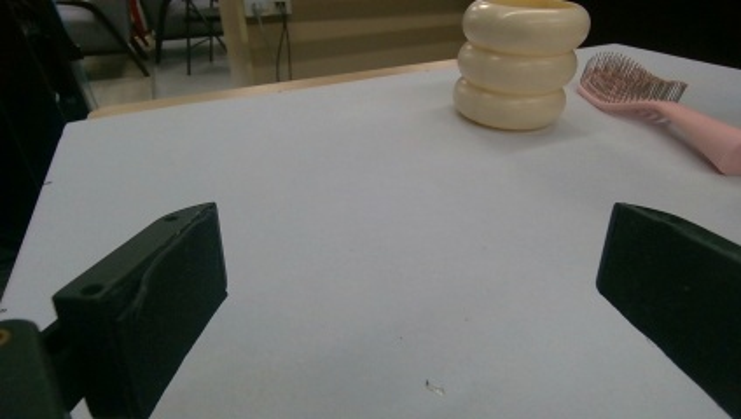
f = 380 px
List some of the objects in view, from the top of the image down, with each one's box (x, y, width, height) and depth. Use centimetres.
cream ribbed vase: [454, 0, 137, 131]; 30.9 cm
dark chair: [56, 0, 93, 77]; 263.6 cm
pink hairbrush: [578, 52, 163, 123]; 42.0 cm

